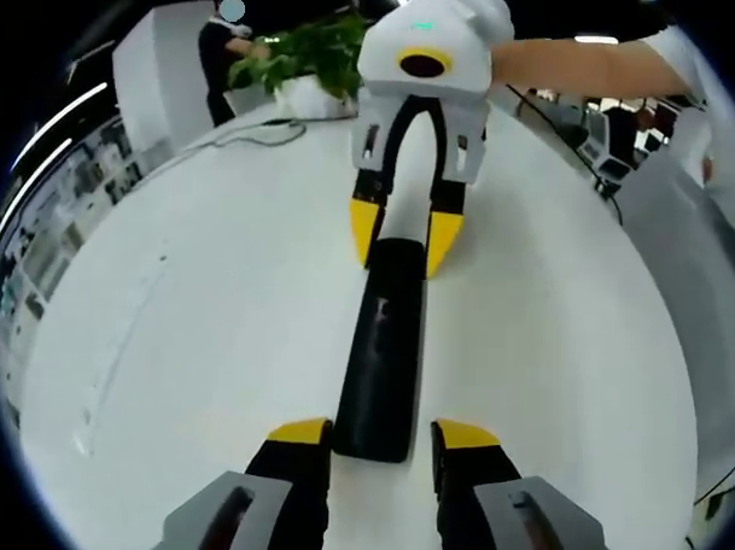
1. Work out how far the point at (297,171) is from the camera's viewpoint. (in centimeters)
33.1 centimeters.
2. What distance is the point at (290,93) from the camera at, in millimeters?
497 millimeters.
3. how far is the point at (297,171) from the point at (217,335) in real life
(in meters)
0.253 meters.
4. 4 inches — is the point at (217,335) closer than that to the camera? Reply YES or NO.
NO.
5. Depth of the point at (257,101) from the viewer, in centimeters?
98.7 centimeters.
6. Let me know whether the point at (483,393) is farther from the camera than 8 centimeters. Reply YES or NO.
YES.
